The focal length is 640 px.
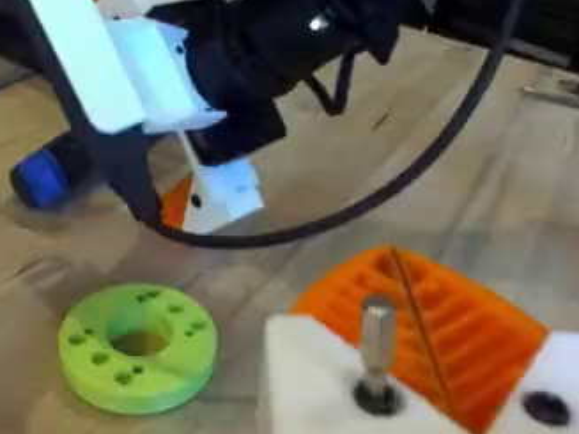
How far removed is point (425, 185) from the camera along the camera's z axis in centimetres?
59.2

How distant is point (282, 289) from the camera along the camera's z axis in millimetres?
439

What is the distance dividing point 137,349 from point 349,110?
16.24 inches

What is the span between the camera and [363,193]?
0.562m

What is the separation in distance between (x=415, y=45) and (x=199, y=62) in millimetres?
631

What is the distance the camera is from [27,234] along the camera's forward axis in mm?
443

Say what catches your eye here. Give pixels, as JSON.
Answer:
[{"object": "orange wedge", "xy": [436, 309]}, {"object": "screw", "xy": [372, 349]}]

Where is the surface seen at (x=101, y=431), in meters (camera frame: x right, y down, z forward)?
(-0.096, 0.110, 0.322)

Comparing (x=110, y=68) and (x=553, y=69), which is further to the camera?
(x=553, y=69)

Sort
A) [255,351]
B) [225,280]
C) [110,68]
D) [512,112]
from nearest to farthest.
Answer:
1. [110,68]
2. [255,351]
3. [225,280]
4. [512,112]

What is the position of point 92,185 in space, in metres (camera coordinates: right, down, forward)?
(-0.154, -0.025, 0.495)

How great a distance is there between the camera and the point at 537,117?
29.97 inches

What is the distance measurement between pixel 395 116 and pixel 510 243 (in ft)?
0.747

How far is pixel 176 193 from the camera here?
17.76 inches

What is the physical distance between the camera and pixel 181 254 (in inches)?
17.83

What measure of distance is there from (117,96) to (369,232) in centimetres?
27.3

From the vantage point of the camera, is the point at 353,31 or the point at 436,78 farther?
the point at 436,78

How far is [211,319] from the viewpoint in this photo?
1.323 ft
